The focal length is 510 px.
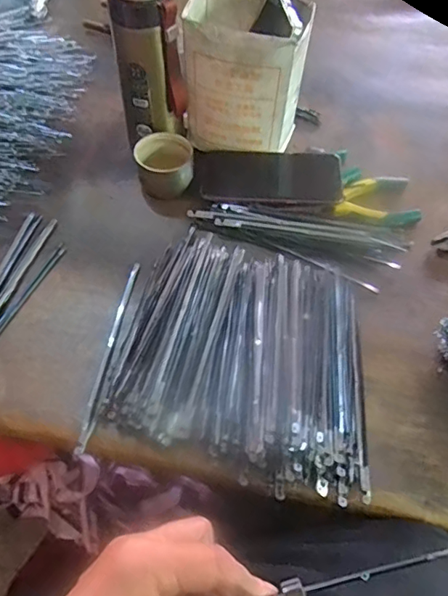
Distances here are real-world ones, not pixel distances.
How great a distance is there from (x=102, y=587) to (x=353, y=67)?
73.1 centimetres

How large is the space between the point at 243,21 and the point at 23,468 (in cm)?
72.8

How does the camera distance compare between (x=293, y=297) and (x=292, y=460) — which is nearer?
(x=292, y=460)

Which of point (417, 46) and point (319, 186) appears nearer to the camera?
point (319, 186)

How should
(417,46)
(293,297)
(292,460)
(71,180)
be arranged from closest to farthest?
(292,460) → (293,297) → (71,180) → (417,46)

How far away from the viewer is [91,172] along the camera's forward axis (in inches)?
23.48

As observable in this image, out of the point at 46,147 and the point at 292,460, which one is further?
the point at 46,147

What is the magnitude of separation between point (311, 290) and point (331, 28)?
20.54 inches

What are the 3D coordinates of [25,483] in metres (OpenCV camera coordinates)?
(-0.335, 0.312, 0.859)

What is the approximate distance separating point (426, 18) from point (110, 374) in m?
0.755

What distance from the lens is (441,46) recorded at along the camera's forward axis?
0.762 metres

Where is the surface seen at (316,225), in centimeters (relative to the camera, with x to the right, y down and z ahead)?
(10.0, -7.9, 54.4)

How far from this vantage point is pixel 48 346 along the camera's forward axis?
469mm

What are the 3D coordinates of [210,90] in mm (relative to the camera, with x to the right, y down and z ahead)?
(-15, -220, 531)

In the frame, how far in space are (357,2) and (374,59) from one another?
156mm

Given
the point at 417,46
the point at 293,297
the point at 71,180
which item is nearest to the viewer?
the point at 293,297

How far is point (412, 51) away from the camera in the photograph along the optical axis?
0.758 m

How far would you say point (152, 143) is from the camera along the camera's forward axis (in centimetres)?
56.3

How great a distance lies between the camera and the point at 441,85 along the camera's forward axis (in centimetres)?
70.4

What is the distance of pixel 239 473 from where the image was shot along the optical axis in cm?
40.3

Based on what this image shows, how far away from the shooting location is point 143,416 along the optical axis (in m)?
0.416

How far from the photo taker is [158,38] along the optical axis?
499mm

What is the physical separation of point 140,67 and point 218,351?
0.302 m
